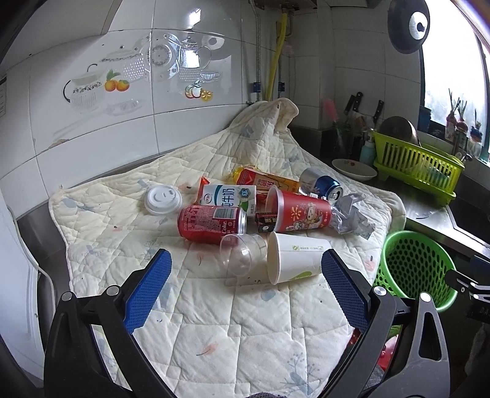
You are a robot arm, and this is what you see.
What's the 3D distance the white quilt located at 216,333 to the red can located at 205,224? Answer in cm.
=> Looks like 16.8 cm.
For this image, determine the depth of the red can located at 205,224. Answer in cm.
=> Around 29.5 cm.
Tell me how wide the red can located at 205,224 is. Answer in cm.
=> roughly 6.4 cm
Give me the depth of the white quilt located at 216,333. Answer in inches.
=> I'd say 7.3 in.
